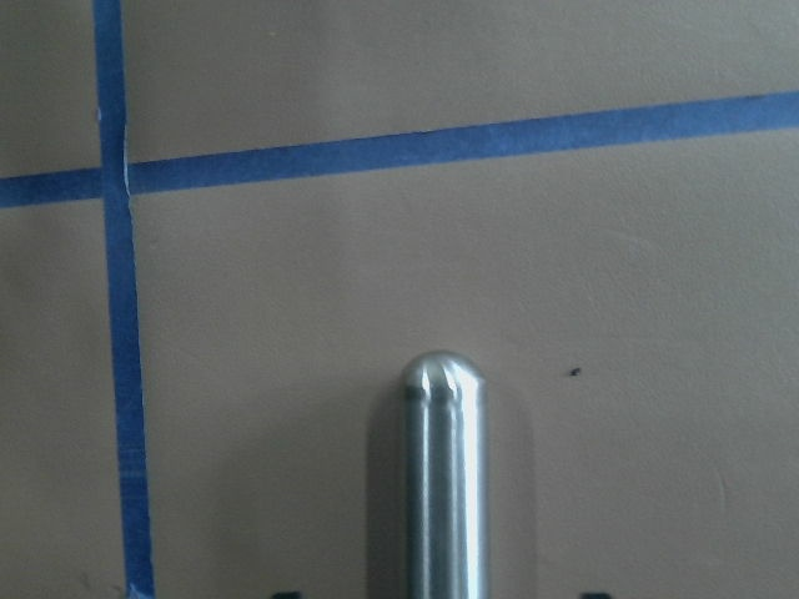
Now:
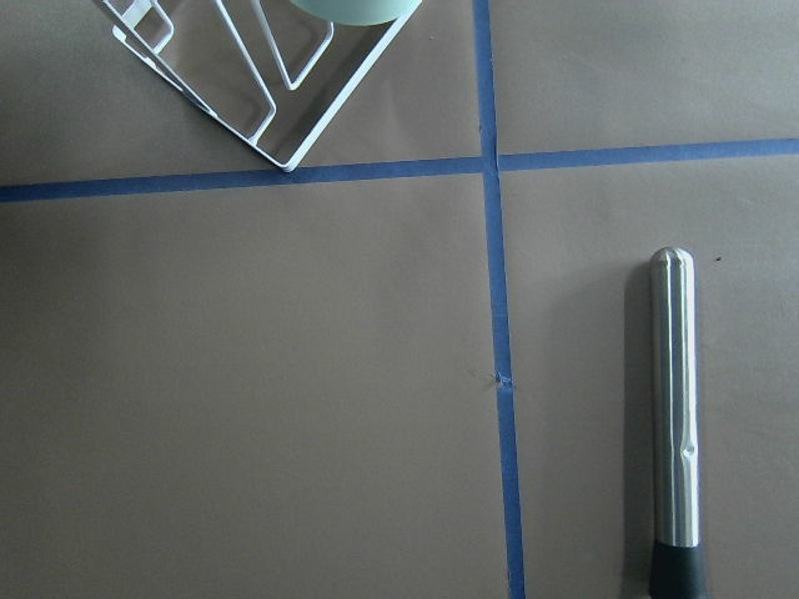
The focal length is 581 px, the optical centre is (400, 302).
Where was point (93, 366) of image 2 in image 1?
out of view
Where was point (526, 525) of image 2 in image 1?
out of view
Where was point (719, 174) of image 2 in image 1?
[577, 184]
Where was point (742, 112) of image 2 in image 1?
[630, 46]
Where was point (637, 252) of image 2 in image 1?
[396, 354]
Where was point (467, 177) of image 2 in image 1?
[76, 208]
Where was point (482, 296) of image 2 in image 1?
[102, 435]
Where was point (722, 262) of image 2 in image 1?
[583, 379]
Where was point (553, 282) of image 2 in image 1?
[230, 413]
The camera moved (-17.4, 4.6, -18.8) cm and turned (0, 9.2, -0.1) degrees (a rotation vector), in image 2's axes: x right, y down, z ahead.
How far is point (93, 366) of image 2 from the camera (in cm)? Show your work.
Match in image 1: out of view, so can't triangulate
Estimated depth ≈ 35.2 cm
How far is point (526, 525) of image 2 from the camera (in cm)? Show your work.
Match in image 1: out of view, so can't triangulate
Estimated depth ≈ 35.5 cm
